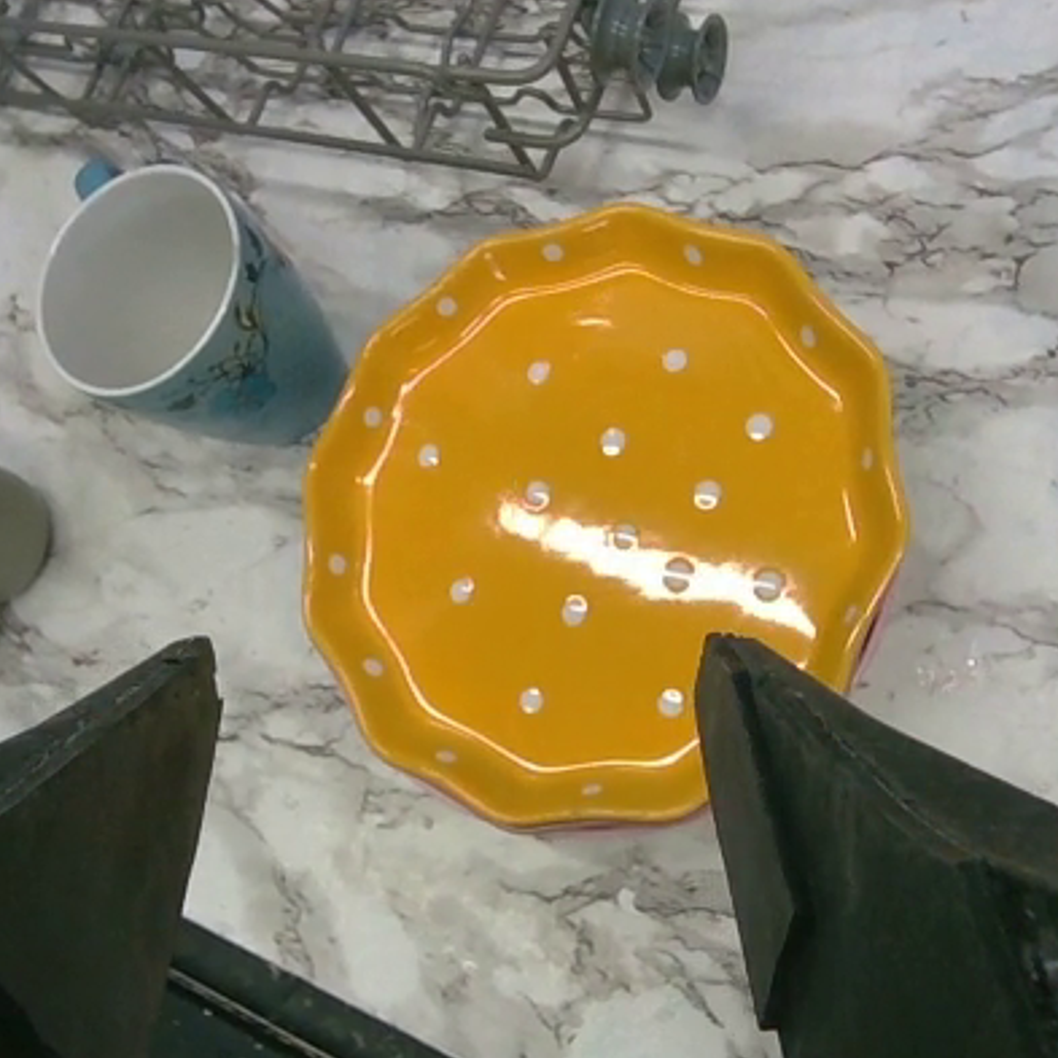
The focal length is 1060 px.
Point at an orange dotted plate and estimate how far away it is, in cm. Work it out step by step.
Location: (604, 510)
Edges: (356, 714), (846, 318)
Size in pixels = √((846 - 356)² + (714 - 318)²) = 630 px
True size ≈ 19.2 cm
Distance from the camera = focal length × true size / size in pixels = 1060 × 19.2 / 630 = 32.3 cm
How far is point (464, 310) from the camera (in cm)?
36.7
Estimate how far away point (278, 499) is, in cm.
43.3
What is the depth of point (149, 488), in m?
0.456
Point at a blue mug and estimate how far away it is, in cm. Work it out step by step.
Location: (170, 302)
Edges: (49, 252), (339, 351)
Size in pixels = √((339 - 49)² + (351 - 252)²) = 306 px
True size ≈ 10.8 cm
Distance from the camera = focal length × true size / size in pixels = 1060 × 10.8 / 306 = 37.4 cm
